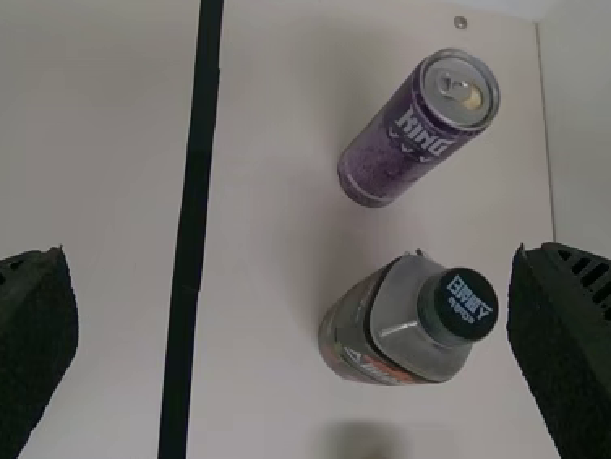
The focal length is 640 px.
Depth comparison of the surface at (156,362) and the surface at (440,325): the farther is the surface at (156,362).
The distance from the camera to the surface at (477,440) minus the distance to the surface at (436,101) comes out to 108 millimeters.
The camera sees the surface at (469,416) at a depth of 484 millimeters.
